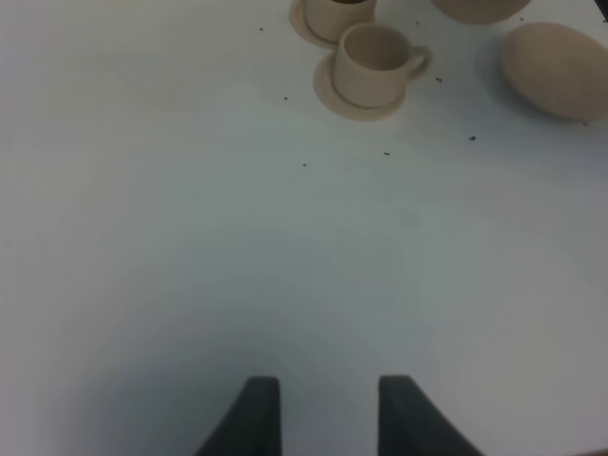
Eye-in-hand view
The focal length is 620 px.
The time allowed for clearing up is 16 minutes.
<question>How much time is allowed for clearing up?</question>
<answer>16 minutes</answer>
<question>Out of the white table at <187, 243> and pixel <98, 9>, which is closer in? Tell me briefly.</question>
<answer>Closer: the white table at <187, 243></answer>
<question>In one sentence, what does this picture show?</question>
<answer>Beige cups on saucers and other rounded beige dishes sit near the top of a mostly empty white table, with two dark gripper fingers at the bottom.</answer>
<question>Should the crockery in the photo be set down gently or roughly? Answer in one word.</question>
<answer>Gently</answer>
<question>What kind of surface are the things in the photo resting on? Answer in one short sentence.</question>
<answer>They are resting on a smooth white tabletop with a few small dark specks.</answer>
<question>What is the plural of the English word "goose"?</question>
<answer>Geese</answer>
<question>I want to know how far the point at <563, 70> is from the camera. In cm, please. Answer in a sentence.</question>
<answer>The camera is 48.8 centimetres from the point at <563, 70>.</answer>
